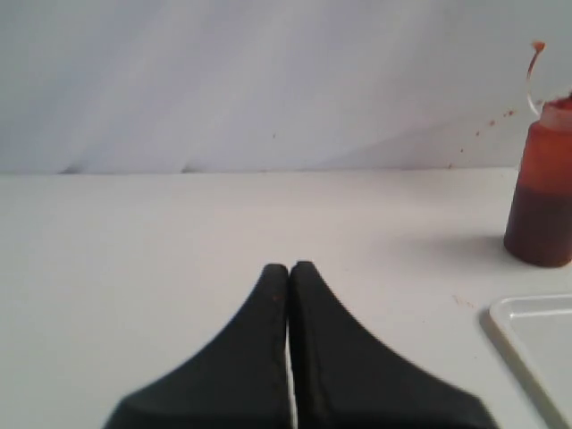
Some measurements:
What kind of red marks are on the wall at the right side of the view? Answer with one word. Splatters
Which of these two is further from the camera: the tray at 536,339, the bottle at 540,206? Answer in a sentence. Checking the tray at 536,339 against the bottle at 540,206, the farther from the camera turns out to be the bottle.
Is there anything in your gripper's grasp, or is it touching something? No, the gripper isn't holding or touching anything.
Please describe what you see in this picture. Your dark gripper points out over a plain white table, with a red squeeze bottle and the corner of a pale tray at the right and a light wall with red splatters behind.
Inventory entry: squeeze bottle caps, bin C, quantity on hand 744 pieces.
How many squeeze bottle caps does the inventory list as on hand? 744 pieces
